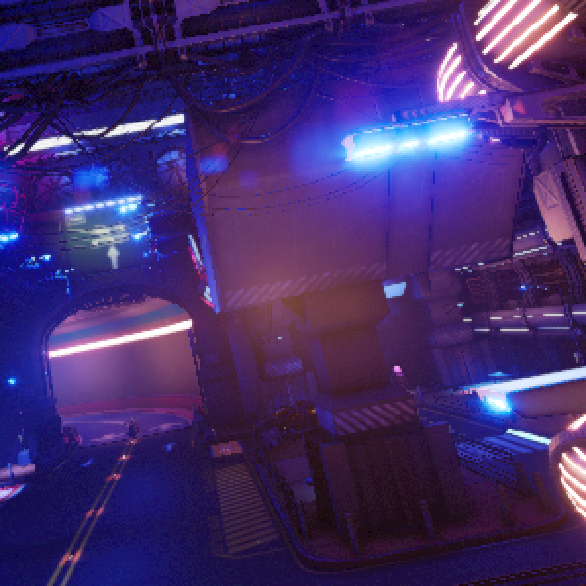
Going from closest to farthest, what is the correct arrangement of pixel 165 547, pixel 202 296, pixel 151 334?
pixel 165 547, pixel 202 296, pixel 151 334

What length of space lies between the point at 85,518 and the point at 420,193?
20.7 metres

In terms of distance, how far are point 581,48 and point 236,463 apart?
32.7 m

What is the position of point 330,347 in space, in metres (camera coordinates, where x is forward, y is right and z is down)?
(22.78, 1.06, 1.67)

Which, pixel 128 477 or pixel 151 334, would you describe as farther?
pixel 151 334

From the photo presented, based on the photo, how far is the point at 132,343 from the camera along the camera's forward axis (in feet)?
250

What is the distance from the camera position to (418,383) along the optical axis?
2113 inches

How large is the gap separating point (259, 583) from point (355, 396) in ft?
20.7

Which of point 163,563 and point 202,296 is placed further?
point 202,296

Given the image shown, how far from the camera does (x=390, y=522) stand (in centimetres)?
2179

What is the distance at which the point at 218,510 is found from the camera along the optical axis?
90.8 ft

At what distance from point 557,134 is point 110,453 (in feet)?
146

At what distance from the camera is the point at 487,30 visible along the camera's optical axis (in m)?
6.46

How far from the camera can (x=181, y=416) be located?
61.7m

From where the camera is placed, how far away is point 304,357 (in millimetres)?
52318

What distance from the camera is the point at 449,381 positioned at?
50.0 metres

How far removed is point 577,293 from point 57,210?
3597 centimetres

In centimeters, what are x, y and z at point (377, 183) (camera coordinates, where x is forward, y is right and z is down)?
(2016, 250, -352)

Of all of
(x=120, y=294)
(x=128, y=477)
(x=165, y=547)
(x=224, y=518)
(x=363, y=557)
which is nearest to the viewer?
(x=363, y=557)

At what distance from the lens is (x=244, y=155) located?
744 inches

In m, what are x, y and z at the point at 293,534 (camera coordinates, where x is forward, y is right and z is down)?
(22.87, -0.30, 7.61)

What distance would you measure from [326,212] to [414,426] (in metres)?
7.49
